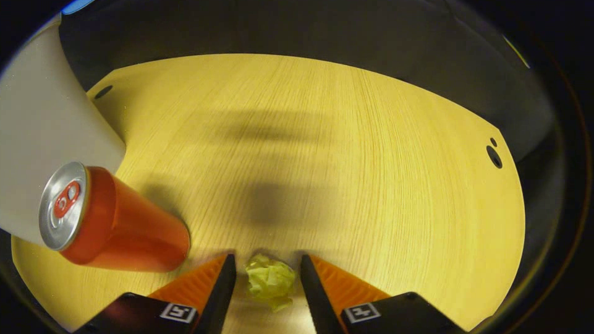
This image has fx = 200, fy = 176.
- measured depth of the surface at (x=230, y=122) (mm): 211
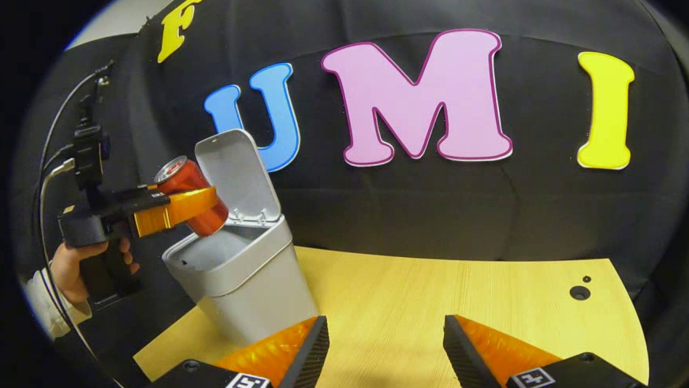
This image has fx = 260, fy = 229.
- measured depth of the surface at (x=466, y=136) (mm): 478
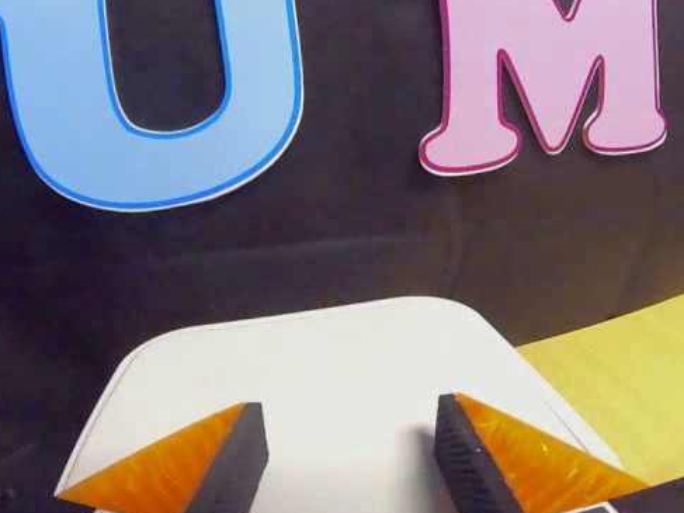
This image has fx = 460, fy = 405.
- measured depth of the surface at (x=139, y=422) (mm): 181
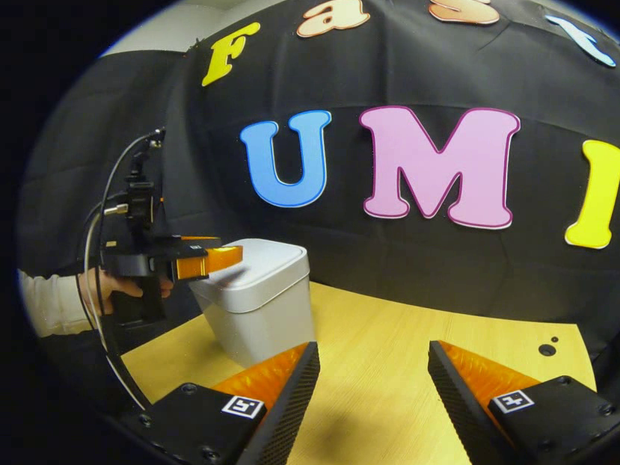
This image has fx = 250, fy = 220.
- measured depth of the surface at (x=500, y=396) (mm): 48
